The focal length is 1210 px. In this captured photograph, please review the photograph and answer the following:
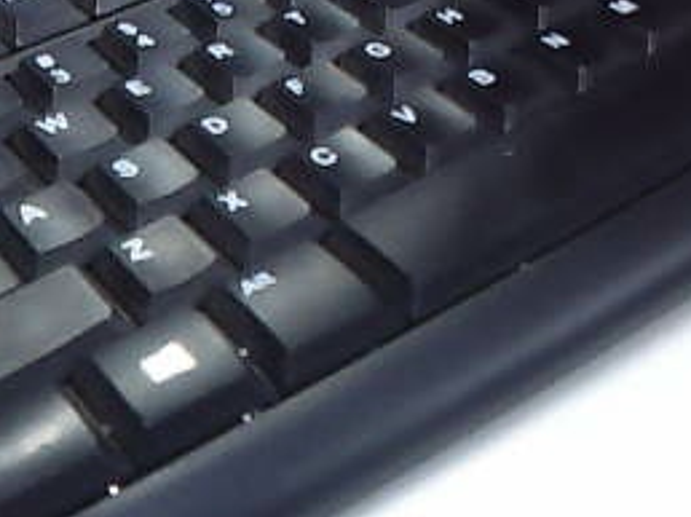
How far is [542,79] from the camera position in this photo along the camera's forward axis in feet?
0.74

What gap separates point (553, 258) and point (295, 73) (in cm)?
6.2

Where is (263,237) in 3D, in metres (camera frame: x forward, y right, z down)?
(0.195, -0.013, -0.003)

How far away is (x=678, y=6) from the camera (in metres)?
0.25

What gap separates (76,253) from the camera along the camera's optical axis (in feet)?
0.64

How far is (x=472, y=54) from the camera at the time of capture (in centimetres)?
23.2

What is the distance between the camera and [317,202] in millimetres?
201

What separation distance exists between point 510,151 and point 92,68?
0.08 meters

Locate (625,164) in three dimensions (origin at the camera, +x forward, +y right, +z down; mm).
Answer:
(213, 48, -16)

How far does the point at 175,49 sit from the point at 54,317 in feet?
0.24

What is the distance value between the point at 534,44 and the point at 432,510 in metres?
0.10

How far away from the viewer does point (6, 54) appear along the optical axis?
238mm

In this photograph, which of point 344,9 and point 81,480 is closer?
point 81,480

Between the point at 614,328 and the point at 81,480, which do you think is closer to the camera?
the point at 81,480

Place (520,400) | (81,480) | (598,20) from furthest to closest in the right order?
(598,20) > (520,400) > (81,480)

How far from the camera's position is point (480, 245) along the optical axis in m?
0.20

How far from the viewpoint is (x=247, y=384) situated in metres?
0.18

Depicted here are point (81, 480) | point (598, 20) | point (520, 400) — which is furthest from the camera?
point (598, 20)

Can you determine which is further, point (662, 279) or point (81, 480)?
point (662, 279)

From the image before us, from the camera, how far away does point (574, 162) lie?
21.2 cm

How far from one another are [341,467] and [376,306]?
26mm

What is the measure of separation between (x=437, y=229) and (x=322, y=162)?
0.02m

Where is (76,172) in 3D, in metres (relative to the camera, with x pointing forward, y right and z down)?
(0.209, -0.047, -0.015)
